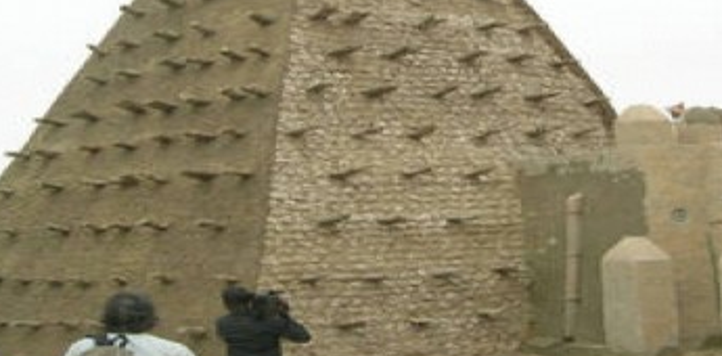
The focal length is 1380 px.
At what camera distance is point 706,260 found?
1626 centimetres

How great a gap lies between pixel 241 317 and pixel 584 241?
7.94 m

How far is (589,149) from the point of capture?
726 inches

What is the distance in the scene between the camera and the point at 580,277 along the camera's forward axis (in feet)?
54.5

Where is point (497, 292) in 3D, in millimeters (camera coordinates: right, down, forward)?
(1641, 1374, 16749)

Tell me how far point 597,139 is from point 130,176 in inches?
250

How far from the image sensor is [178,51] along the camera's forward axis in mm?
18481

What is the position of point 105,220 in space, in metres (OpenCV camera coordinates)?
(-3.16, 0.53, 17.18)

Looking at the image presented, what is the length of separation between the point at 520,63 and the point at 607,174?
2.90 meters

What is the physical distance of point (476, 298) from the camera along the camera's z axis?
54.2ft

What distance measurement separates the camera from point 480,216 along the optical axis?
1696cm

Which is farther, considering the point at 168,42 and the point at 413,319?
the point at 168,42

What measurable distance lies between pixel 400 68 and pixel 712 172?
4.05m

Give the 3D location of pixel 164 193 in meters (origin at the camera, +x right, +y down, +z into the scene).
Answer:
(-2.38, 0.19, 16.76)

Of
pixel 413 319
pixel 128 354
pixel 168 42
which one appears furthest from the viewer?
pixel 168 42

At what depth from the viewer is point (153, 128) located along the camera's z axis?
17.8 m

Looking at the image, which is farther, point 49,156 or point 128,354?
point 49,156

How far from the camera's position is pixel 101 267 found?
1673 centimetres

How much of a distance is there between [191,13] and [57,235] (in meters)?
3.50

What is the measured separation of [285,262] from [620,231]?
4.07 m

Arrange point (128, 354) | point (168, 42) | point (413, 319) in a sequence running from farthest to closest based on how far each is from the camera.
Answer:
point (168, 42) → point (413, 319) → point (128, 354)

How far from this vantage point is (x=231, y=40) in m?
17.6

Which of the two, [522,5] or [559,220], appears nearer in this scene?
[559,220]
